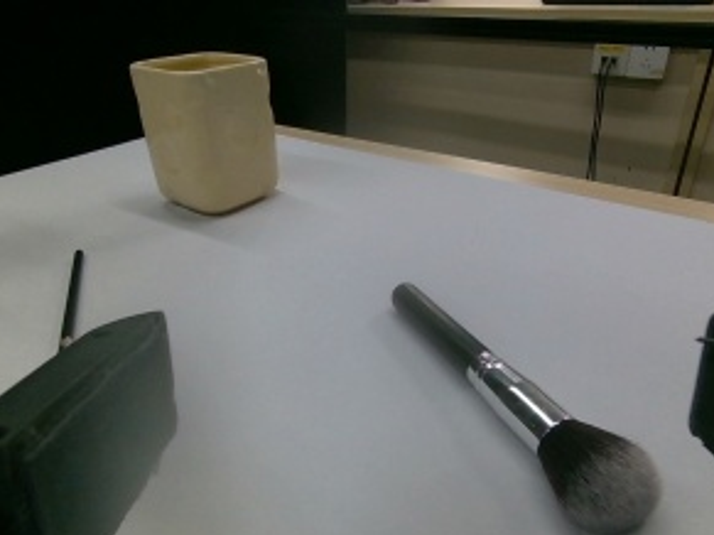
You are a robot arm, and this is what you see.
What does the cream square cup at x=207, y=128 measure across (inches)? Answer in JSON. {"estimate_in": 3.7}
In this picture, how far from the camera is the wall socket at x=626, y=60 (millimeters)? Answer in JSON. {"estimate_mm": 1285}
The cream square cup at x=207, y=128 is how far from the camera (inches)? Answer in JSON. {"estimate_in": 15.0}
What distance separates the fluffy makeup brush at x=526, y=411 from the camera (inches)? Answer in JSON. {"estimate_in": 8.1}
